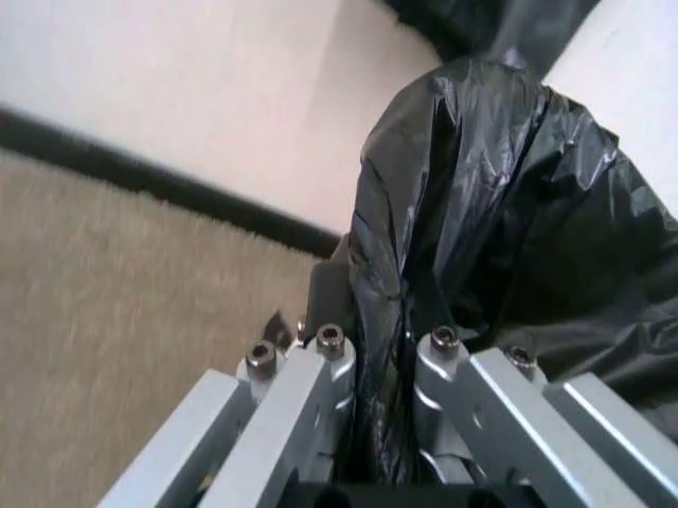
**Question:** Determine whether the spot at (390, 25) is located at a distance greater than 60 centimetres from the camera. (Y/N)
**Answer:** N

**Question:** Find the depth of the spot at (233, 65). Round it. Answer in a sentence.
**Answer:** The range from the camera to the spot at (233, 65) is 42 centimetres.

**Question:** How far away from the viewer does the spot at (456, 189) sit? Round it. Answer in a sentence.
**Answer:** Seen from the camera, the spot at (456, 189) lies at a depth of 13 centimetres.

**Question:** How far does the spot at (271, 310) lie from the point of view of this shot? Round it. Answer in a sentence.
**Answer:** The spot at (271, 310) has a depth from the camera of 54 centimetres.

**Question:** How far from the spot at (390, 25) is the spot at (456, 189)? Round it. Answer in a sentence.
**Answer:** The spot at (456, 189) and the spot at (390, 25) are 33 centimetres apart.

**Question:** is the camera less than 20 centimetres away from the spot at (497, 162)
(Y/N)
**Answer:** Y

